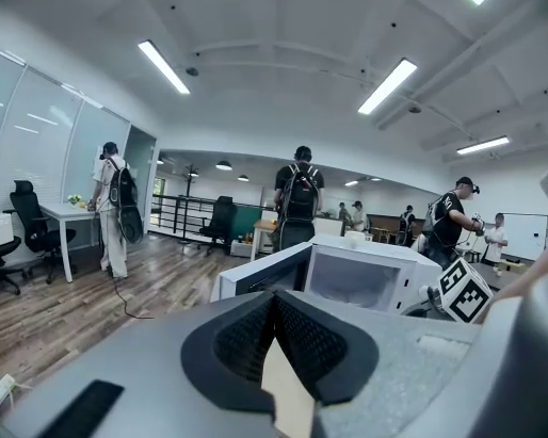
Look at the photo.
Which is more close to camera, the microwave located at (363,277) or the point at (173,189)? Should be the microwave located at (363,277).
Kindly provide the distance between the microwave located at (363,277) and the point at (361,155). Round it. Somewhere around 367 centimeters.
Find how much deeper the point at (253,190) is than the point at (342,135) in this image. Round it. Depth difference is 213 centimeters.
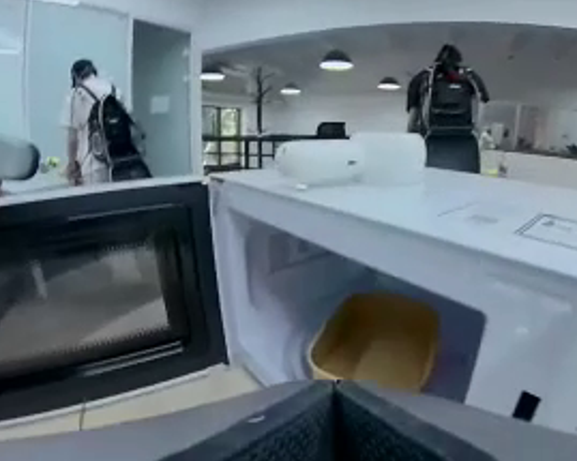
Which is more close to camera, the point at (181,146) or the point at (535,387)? Should be the point at (535,387).
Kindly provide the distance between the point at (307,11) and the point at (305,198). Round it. Somewhere around 374 centimeters.
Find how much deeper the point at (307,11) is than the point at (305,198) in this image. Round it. Depth difference is 289 centimeters.
